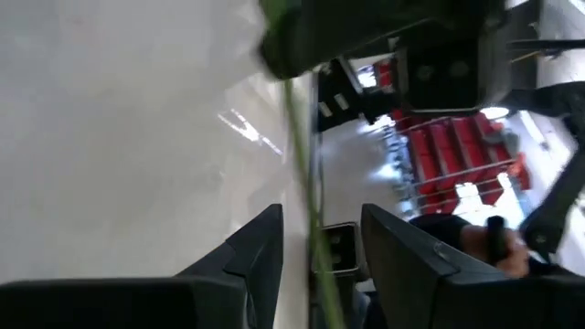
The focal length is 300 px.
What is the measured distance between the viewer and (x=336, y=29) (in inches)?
3.99

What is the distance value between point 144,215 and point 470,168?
4.513 metres

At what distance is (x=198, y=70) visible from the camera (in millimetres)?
219

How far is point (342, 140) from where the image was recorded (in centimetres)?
349.1

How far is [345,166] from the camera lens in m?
3.266

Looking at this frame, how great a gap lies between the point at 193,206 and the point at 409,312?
14.0cm

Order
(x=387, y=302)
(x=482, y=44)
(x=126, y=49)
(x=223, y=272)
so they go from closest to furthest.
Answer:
(x=223, y=272)
(x=387, y=302)
(x=482, y=44)
(x=126, y=49)

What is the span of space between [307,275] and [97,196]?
0.620 ft

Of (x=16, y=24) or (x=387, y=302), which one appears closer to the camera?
(x=387, y=302)

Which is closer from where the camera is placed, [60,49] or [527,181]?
[60,49]

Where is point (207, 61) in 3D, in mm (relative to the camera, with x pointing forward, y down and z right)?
(232, -83, -69)

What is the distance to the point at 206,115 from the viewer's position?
21.2 cm

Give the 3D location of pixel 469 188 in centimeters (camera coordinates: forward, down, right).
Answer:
(393.2, 28.4, 232.9)

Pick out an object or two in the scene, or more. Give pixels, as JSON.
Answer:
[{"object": "stem", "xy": [315, 239]}]

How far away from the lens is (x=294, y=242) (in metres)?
0.266

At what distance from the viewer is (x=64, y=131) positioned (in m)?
0.129

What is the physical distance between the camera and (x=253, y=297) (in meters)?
0.063

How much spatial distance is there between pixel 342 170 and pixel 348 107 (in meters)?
2.525
